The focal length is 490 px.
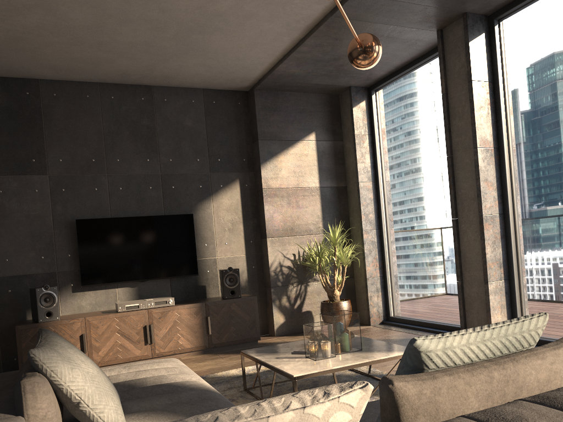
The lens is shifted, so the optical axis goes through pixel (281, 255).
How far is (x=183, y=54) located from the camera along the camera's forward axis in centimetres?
479

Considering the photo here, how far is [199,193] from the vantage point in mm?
5770

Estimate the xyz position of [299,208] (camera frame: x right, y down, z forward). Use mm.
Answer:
(224, -589, 6084)

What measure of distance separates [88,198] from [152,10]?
86.5 inches

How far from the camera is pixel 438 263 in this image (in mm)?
5311

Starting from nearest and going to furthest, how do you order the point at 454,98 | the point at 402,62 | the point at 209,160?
the point at 454,98, the point at 402,62, the point at 209,160

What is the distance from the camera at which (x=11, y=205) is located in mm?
4973

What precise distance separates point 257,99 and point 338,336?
3661mm

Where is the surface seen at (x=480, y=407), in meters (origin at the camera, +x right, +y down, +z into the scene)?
(0.54, 0.41, 1.32)

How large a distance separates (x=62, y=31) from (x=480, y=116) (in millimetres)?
3695

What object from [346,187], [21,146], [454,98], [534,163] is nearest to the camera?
[534,163]

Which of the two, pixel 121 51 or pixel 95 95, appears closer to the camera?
pixel 121 51

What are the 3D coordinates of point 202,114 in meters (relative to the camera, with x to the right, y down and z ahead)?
(-0.94, -1.69, 5.81)

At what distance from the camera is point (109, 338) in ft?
15.8

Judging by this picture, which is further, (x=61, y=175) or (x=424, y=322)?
(x=424, y=322)

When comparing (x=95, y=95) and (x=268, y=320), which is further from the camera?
(x=268, y=320)

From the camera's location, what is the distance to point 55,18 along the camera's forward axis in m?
3.90

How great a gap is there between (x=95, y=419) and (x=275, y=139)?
4646 mm

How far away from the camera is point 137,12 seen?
392cm

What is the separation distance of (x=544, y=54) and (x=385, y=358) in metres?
2.89

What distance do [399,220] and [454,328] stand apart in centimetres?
147

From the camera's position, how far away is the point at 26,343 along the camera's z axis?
4.54 meters

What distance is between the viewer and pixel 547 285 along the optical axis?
4.13 meters
